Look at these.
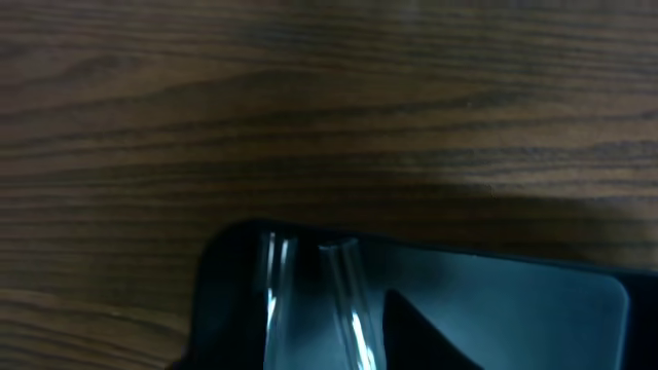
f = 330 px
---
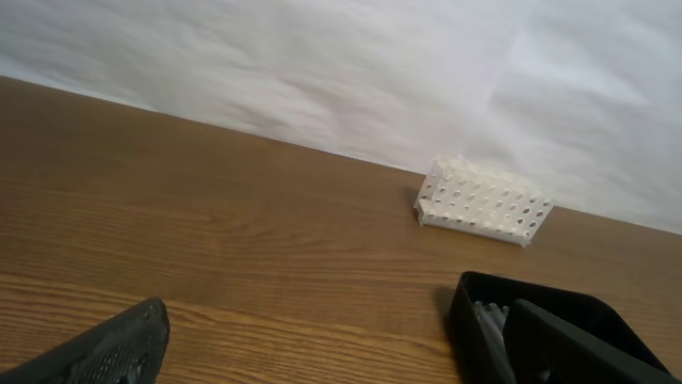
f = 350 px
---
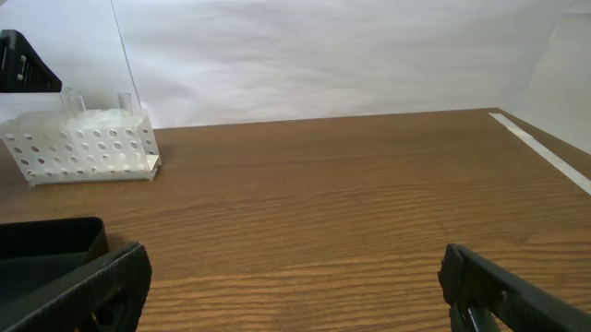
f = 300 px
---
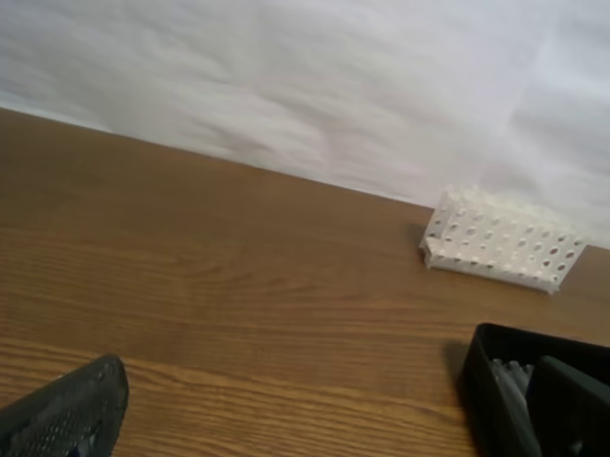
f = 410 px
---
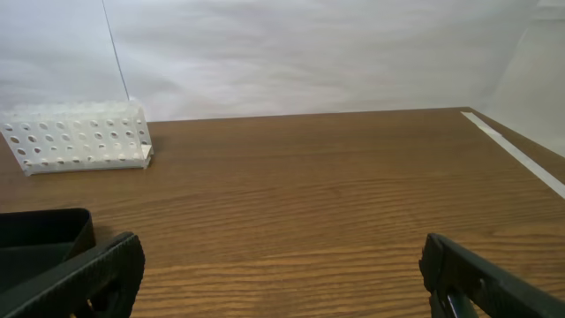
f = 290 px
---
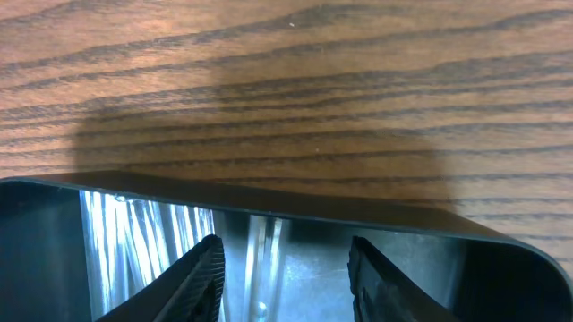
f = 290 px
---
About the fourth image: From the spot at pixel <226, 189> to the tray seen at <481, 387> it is 14.8 inches.
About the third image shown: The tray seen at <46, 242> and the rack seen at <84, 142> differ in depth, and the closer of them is the tray.
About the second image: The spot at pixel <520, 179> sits 19.8 inches from the camera.
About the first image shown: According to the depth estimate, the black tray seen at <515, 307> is 5.9 inches from the camera.
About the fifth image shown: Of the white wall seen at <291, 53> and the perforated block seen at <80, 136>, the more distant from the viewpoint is the white wall.
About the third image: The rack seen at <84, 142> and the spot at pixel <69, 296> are 16.9 inches apart.
